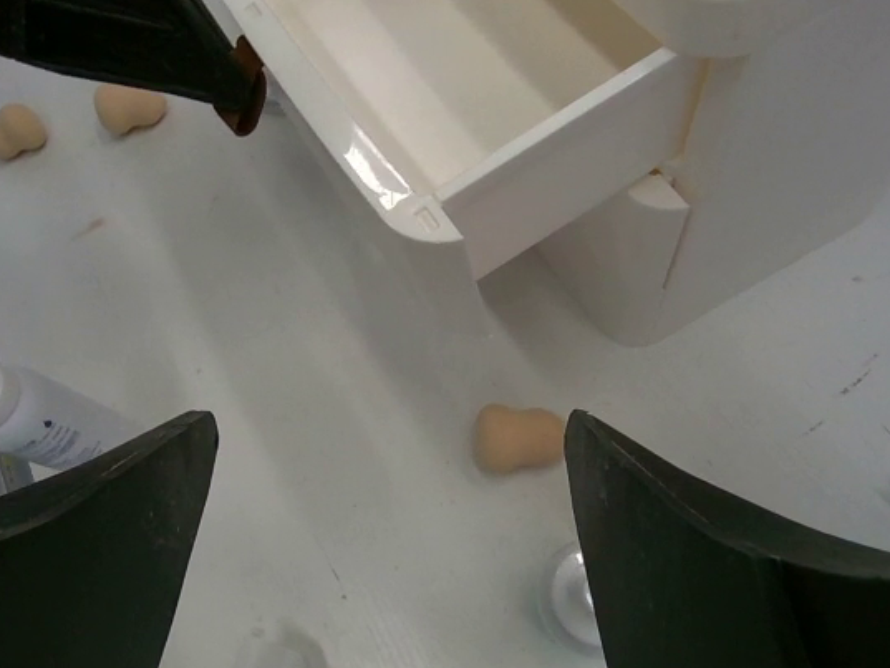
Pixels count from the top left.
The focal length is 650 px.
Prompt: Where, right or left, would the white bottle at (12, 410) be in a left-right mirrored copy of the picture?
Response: right

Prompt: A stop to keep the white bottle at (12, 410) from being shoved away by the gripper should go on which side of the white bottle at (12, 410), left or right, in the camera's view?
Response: left

